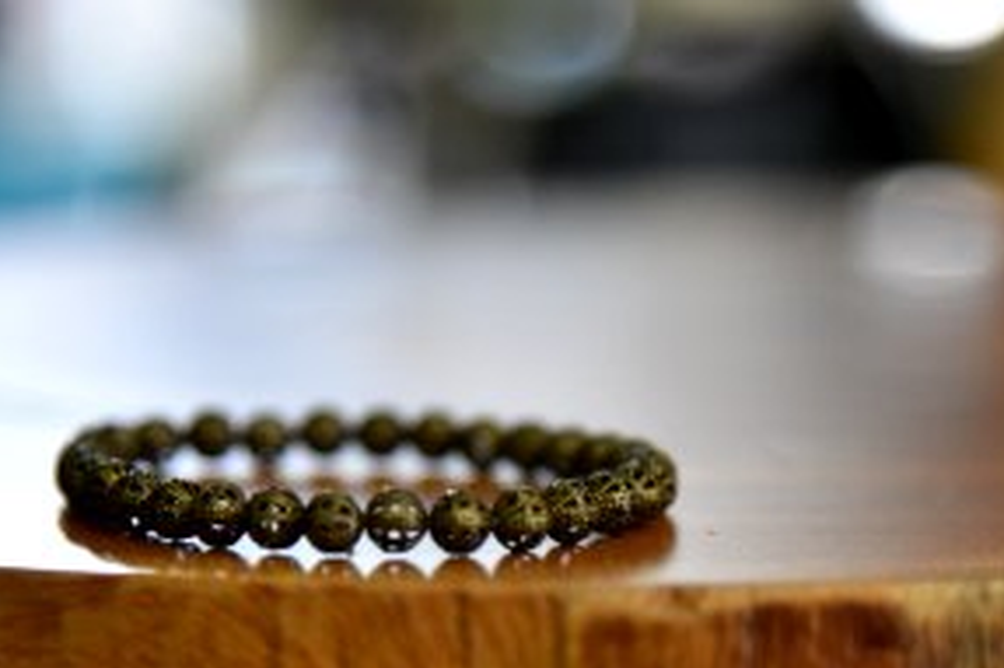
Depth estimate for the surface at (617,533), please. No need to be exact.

That's 41 centimetres.

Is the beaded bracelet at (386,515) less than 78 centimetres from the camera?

yes

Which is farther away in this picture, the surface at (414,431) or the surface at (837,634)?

The more distant is the surface at (414,431).

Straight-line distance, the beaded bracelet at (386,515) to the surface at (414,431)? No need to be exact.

Looks like 9 centimetres.

